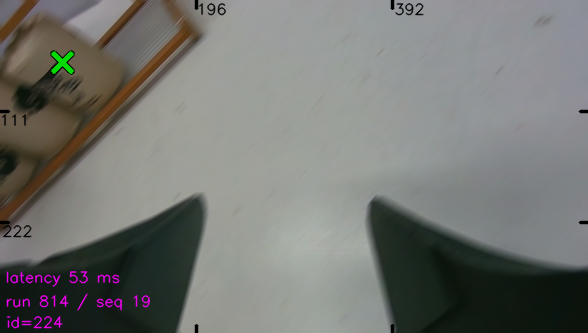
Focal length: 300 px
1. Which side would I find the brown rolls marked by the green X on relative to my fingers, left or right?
left
